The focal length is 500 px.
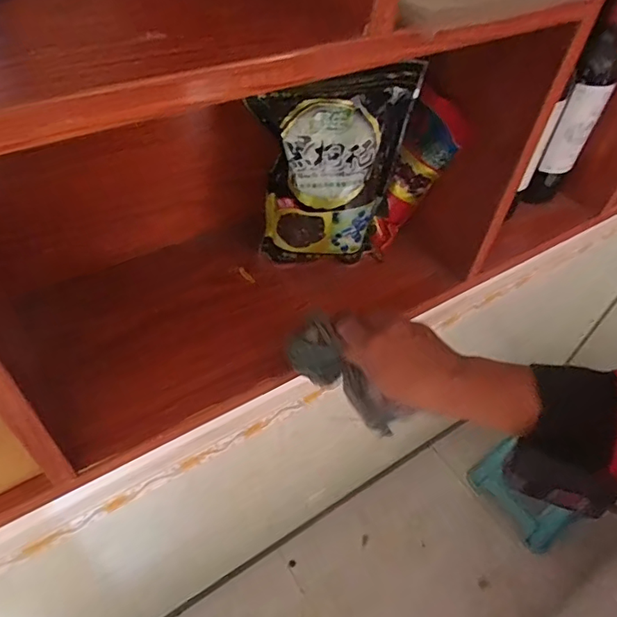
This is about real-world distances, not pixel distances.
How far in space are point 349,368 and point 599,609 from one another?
159.2 centimetres

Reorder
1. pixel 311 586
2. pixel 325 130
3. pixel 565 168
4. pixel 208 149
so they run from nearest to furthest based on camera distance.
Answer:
1. pixel 325 130
2. pixel 208 149
3. pixel 565 168
4. pixel 311 586

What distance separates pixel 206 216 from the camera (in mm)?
584

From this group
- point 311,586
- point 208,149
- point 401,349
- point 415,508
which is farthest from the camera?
point 415,508

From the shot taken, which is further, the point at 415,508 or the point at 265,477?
the point at 415,508

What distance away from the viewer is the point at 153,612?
1.520 metres

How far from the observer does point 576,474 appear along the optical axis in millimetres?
345

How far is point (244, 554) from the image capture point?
163.2 cm

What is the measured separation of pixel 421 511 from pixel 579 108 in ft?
5.871

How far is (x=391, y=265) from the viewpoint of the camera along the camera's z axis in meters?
0.660

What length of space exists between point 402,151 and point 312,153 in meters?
0.123

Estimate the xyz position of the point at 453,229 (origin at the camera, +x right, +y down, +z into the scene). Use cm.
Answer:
(18.4, -10.0, 63.1)

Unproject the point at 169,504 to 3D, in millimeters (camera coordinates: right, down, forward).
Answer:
(-409, 577, 1469)

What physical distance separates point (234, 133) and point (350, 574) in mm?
1843

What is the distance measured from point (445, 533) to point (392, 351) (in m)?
1.871

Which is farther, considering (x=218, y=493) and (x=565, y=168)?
(x=218, y=493)

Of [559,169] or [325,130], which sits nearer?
[325,130]

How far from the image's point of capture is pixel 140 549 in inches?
56.82

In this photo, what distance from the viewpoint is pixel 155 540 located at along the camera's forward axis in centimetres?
146.6

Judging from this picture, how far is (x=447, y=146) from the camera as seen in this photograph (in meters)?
0.546

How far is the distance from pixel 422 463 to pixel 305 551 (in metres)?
0.590

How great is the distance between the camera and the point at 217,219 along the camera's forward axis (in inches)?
23.17

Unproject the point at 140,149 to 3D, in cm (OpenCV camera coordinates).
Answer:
(-18.1, -17.2, 53.6)
